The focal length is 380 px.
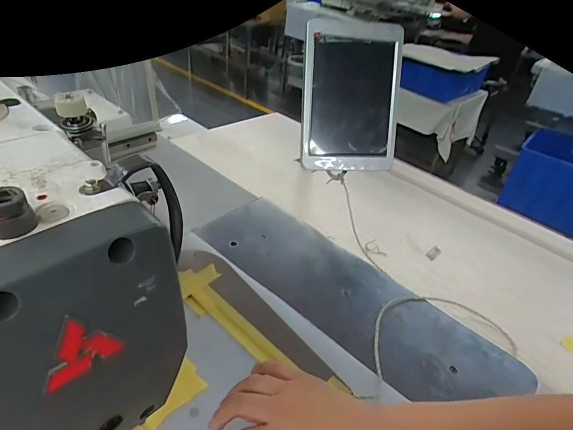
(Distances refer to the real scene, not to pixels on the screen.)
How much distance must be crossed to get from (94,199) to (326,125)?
422mm

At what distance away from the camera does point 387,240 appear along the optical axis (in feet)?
1.977

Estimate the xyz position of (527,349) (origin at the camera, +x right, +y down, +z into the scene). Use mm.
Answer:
(298, 166, 475)

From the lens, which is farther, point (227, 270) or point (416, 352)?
point (227, 270)

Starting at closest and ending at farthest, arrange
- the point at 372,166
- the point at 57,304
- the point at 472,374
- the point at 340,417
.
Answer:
the point at 57,304 < the point at 340,417 < the point at 472,374 < the point at 372,166

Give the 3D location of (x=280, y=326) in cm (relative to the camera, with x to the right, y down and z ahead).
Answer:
(-0.7, 12.9, 44.5)

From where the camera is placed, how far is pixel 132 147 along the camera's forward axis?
640mm

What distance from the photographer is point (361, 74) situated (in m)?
0.557

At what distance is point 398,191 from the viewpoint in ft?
2.358

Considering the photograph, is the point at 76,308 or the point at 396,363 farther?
the point at 396,363

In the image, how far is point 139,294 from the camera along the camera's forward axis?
0.621 feet

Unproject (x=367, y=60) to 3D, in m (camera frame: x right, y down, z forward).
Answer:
(0.117, -0.222, 0.552)

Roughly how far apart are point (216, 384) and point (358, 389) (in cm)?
14.4

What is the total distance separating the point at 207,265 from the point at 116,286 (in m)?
0.333

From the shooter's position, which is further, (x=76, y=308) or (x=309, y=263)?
(x=309, y=263)

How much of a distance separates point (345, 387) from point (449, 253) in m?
0.313

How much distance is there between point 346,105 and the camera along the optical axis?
1.866 feet

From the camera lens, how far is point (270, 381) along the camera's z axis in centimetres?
31.9

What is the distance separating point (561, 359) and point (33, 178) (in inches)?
22.60

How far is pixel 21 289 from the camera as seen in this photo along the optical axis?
14.9 centimetres

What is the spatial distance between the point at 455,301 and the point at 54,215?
0.481 m

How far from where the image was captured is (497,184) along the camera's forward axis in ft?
8.005

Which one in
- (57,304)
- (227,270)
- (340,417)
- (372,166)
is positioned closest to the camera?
(57,304)
